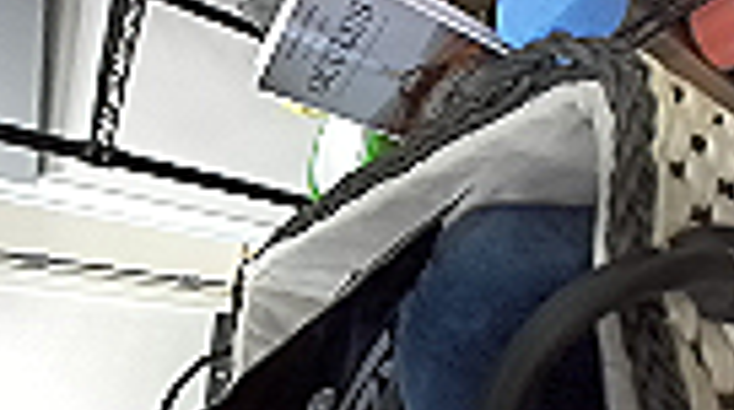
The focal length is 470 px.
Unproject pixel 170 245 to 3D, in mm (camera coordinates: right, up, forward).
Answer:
(-1122, -234, 2731)

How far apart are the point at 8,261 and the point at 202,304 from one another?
947mm

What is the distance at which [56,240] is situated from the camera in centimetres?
242.9

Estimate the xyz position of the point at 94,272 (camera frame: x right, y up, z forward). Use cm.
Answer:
(-143.3, -35.8, 252.6)

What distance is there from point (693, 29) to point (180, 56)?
88.1 cm

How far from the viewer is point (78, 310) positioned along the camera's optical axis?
245.9 cm

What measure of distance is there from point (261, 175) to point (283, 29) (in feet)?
2.85

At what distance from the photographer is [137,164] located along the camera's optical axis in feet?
2.20

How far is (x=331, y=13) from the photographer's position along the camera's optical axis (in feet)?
1.61

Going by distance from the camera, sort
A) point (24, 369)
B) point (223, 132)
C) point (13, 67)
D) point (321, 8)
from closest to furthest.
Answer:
1. point (321, 8)
2. point (13, 67)
3. point (223, 132)
4. point (24, 369)

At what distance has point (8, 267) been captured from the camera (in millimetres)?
2350

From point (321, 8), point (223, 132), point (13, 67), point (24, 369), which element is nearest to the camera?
point (321, 8)

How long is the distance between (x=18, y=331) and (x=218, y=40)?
2182 millimetres

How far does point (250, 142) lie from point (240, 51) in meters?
0.29

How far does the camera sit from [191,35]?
0.92 meters

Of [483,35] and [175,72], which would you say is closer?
[483,35]

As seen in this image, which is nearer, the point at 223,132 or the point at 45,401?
the point at 223,132

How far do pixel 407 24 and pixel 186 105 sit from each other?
70.6 cm

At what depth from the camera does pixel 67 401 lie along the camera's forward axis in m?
2.36

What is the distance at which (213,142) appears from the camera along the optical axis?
1.18 m

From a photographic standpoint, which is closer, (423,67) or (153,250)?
(423,67)

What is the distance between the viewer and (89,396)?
2406 millimetres

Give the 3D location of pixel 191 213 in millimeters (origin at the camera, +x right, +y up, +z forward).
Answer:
(-607, -30, 1661)
